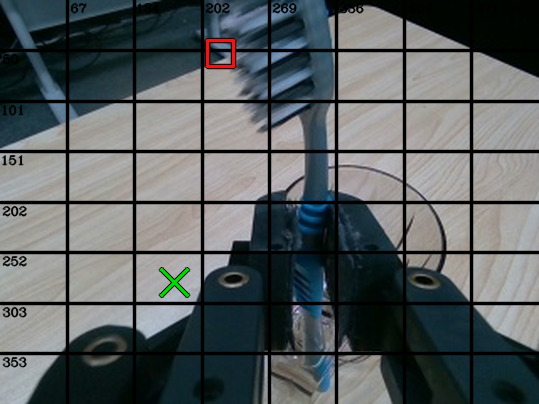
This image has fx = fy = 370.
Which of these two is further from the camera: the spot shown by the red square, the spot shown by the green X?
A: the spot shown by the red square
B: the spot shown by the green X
A
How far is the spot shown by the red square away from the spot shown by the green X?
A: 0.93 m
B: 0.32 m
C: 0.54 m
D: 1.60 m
D
